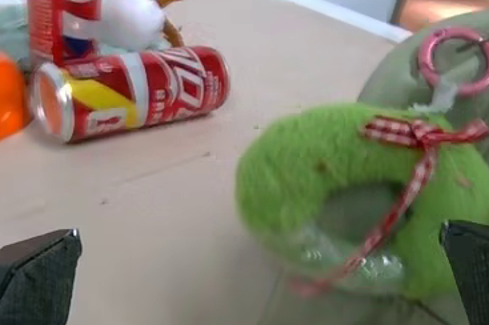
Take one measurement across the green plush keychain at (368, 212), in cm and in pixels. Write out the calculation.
Actual size ≈ 5.7 cm
Edge pixels: (359, 290), (381, 108)
Apparent size = sqrt((381 - 359)^2 + (290 - 108)^2) = 183 px
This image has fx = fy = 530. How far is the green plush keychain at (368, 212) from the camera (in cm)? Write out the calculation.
Distance = focal length * actual size / apparent size = 530 * 5.7 / 183 = 16.5 cm
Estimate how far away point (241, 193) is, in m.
0.17
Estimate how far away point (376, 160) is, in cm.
15.6
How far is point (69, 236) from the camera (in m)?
0.10
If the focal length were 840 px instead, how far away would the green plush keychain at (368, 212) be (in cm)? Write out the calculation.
Distance = focal length * actual size / apparent size = 840 * 5.7 / 183 = 26.2 cm
